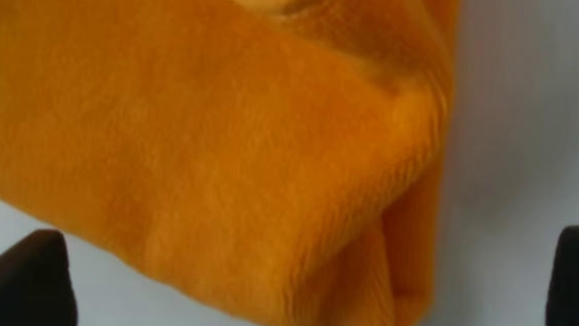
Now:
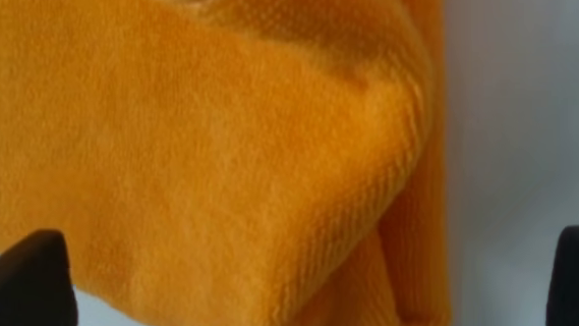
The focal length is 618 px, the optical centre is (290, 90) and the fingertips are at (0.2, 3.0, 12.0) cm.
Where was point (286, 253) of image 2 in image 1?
[310, 224]
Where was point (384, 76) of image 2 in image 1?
[417, 88]
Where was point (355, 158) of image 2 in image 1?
[381, 151]
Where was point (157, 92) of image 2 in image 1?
[196, 74]
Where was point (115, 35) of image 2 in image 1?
[161, 19]
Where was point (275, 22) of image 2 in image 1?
[346, 38]
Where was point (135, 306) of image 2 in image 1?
[149, 262]
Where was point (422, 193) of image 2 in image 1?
[424, 184]
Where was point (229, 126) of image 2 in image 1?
[263, 111]
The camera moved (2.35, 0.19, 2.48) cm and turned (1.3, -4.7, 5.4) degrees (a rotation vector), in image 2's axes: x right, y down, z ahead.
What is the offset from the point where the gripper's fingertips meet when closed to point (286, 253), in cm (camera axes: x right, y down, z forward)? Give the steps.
In image 1: (310, 224)
Lens distortion: small
With the camera's turn undone = (310, 224) rotated by (-1.3, 4.7, -5.4) degrees = (375, 235)
Disparity in x = 375 − 286 = 89 px
Pixels from centre = 375 − 290 = 85 px
Depth = (focal length × move right − pixels from centre × move ahead) / disparity = (618 × 2.35 − 85 × 2.48) / 89 = (1452.3 − 210.8) / 89 = 1241.5 / 89 = 13.9 cm
Right of the camera = (x − centre x) × depth / focal length = (286 − 290) × 13.9 / 618 = -0.1 cm
Down from the camera = (y − centre y) × depth / focal length = (253 − 90) × 13.9 / 618 = 3.7 cm
Offset = (right, down, depth) − fingertips = (-0.1, 3.7, 13.9) − (0.2, 3.0, 12.0) = (-0.3, 0.7, 1.9) cm
Would closing now pinch that exact spot? maybe
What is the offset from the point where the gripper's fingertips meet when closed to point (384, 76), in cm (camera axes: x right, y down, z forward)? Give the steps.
In image 1: (417, 88)
Lens distortion: small
With the camera's turn undone = (417, 88) rotated by (-1.3, 4.7, -5.4) degrees = (471, 88)
Disparity in x = 471 − 384 = 87 px
Pixels from centre = 471 − 290 = 181 px
Depth = (focal length × move right − pixels from centre × move ahead) / disparity = (618 × 2.35 − 181 × 2.48) / 87 = (1452.3 − 448.88) / 87 = 1003.42 / 87 = 11.5 cm
Right of the camera = (x − centre x) × depth / focal length = (384 − 290) × 11.5 / 618 = 1.7 cm
Down from the camera = (y − centre y) × depth / focal length = (76 − 90) × 11.5 / 618 = -0.3 cm
Offset = (right, down, depth) − fingertips = (1.7, -0.3, 11.5) − (0.2, 3.0, 12.0) = (1.5, -3.3, -0.5) cm
Would closing now pinch that exact spot? no
